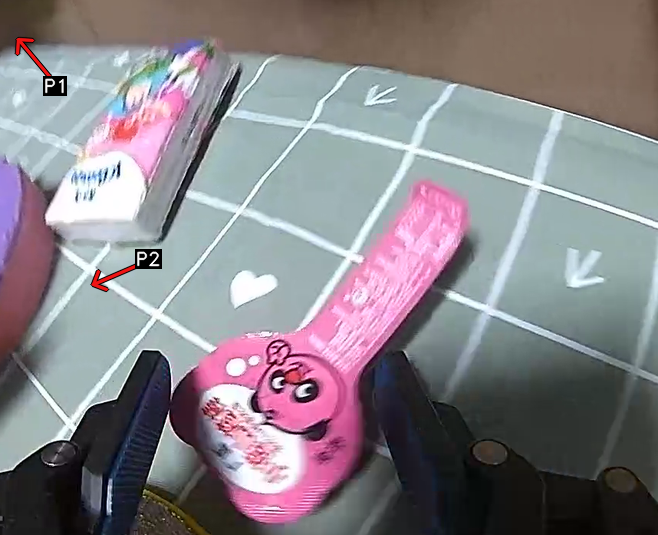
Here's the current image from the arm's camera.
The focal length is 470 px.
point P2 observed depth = 16.9 centimeters
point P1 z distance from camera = 37.0 centimeters
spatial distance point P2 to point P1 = 38.9 centimeters
